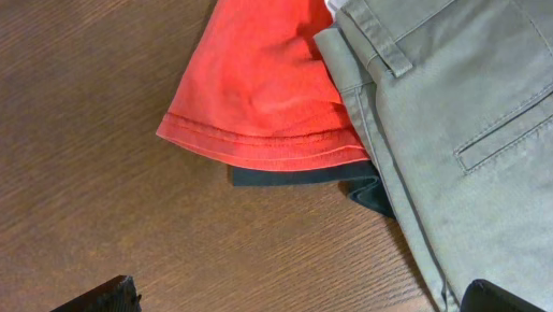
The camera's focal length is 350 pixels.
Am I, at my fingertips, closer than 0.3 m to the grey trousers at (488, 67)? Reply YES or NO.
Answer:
YES
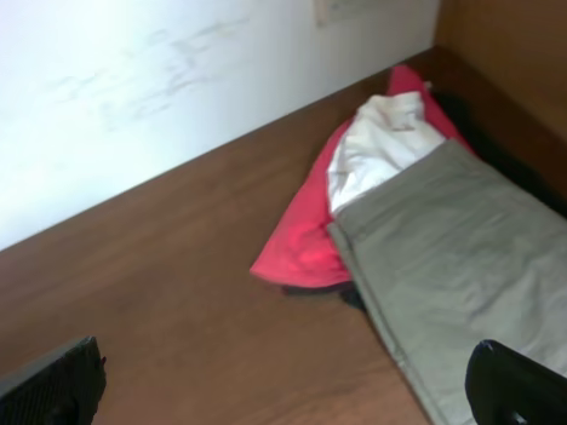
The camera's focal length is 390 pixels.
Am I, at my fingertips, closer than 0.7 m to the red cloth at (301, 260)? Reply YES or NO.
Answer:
YES
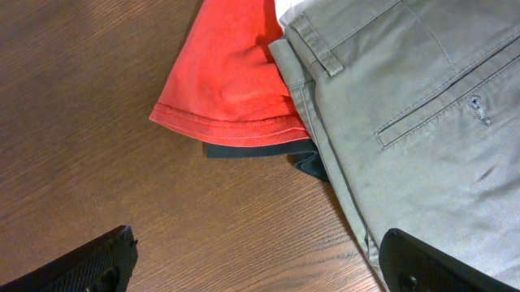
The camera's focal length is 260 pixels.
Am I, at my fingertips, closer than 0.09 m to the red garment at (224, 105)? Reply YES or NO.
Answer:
NO
